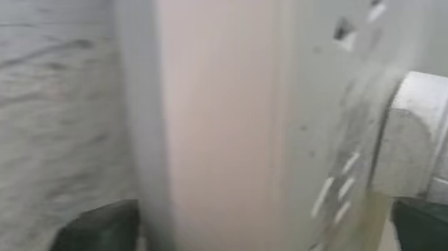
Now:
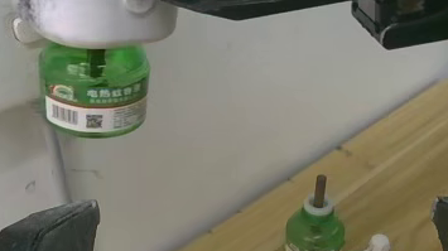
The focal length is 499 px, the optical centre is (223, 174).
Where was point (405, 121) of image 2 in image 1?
out of view
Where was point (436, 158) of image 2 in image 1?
out of view
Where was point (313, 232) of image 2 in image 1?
out of view
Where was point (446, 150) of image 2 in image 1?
out of view
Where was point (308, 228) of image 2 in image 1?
out of view
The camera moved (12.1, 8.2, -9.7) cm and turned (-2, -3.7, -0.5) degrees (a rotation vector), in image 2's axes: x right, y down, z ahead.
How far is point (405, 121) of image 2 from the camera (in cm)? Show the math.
In image 1: out of view, so can't triangulate
Estimated depth ≈ 53.3 cm
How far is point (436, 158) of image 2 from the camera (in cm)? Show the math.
In image 1: out of view, so can't triangulate
Estimated depth ≈ 48.2 cm
